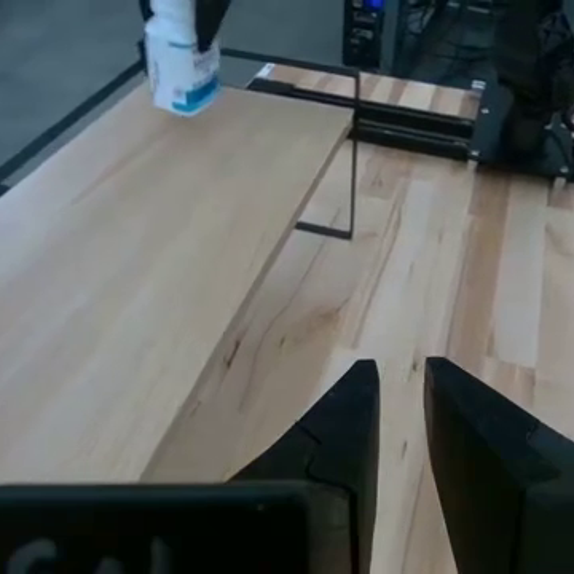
Prompt: What is the distance that the fingertips are from the stubby translucent white bottle at (182, 66)?
Response: about 328mm

